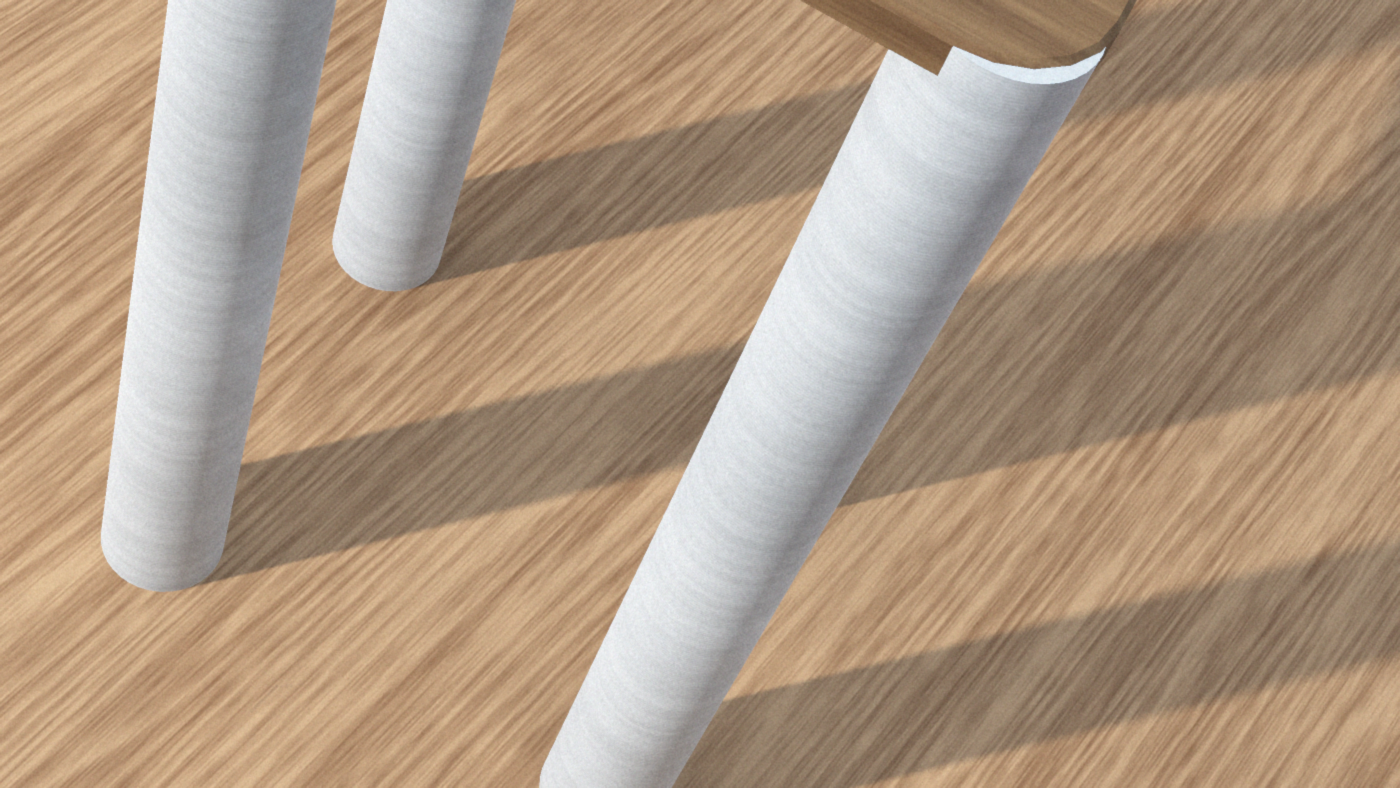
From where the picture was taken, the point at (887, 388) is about 383 mm away.
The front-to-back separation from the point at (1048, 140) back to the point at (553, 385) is 243 mm.
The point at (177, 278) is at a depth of 437 mm.
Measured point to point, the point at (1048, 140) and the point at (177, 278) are 171 mm apart.
